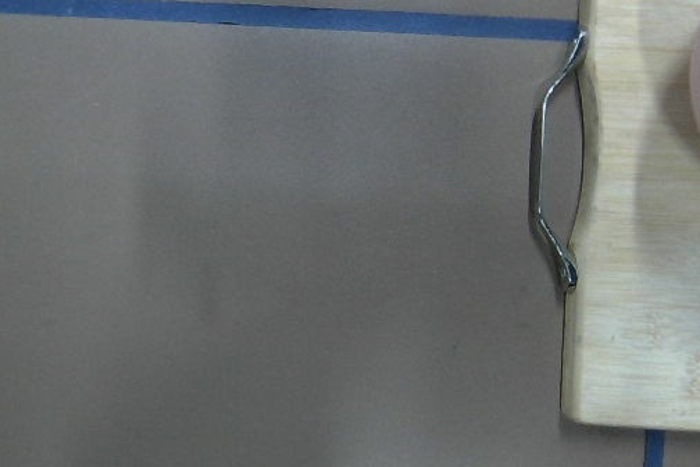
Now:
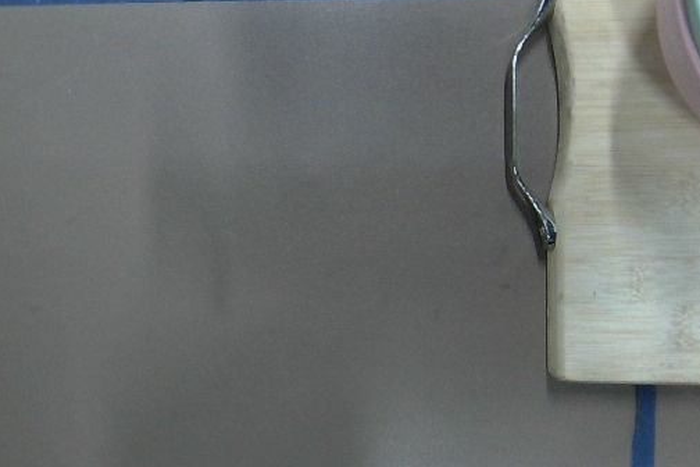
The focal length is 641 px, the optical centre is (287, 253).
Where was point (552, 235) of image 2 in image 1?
[573, 278]
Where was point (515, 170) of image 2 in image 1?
[539, 211]
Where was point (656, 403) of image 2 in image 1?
[664, 448]
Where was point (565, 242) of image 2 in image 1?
[586, 286]
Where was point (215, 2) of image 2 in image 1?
[250, 26]
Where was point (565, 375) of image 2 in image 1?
[580, 418]
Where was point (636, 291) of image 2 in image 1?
[653, 337]
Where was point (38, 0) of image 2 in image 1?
[70, 11]
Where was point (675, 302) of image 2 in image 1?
[690, 350]
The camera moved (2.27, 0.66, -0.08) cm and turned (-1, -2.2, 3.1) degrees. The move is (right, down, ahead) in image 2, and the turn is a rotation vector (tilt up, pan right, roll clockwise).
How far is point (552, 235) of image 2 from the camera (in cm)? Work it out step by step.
Match in image 1: (573, 278)
Lens distortion: small
With the camera's turn undone = (573, 278) rotated by (1, 2.2, -3.1) degrees = (604, 251)
Disparity in x = 604 - 552 = 52 px
Pixels from centre = 604 - 287 = 317 px
Depth = (focal length * move right - pixels from centre * move ahead) / disparity = (641 * 2.27 - 317 * (-0.08)) / 52 = (1455.07 - (-25.36)) / 52 = 1480.43 / 52 = 28.5 cm
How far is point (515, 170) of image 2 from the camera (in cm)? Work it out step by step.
Match in image 1: (539, 211)
Lens distortion: small
With the camera's turn undone = (539, 211) rotated by (1, 2.2, -3.1) degrees = (565, 185)
Disparity in x = 565 - 515 = 50 px
Pixels from centre = 565 - 287 = 278 px
Depth = (focal length * move right - pixels from centre * move ahead) / disparity = (641 * 2.27 - 278 * (-0.08)) / 50 = (1455.07 - (-22.24)) / 50 = 1477.31 / 50 = 29.5 cm
